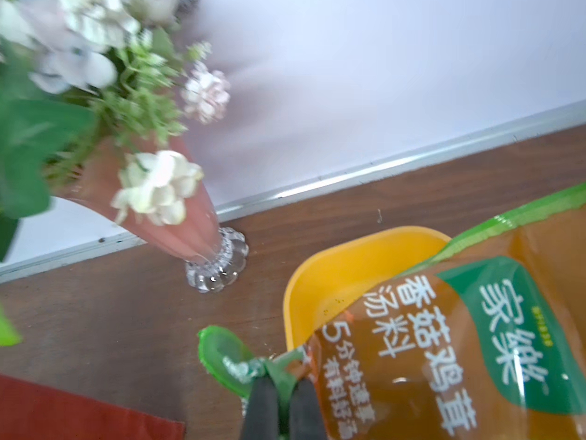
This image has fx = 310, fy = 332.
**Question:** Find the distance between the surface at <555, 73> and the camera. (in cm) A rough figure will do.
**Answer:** Approx. 39 centimeters

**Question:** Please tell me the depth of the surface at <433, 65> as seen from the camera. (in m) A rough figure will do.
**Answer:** Approx. 0.37 meters

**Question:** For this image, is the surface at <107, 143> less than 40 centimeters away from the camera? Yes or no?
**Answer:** Yes

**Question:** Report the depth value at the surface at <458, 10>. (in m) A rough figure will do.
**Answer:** Approx. 0.33 meters

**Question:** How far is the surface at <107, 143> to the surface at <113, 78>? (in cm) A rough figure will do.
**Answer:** Approx. 4 centimeters

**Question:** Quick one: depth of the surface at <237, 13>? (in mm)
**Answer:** Approx. 302 millimeters

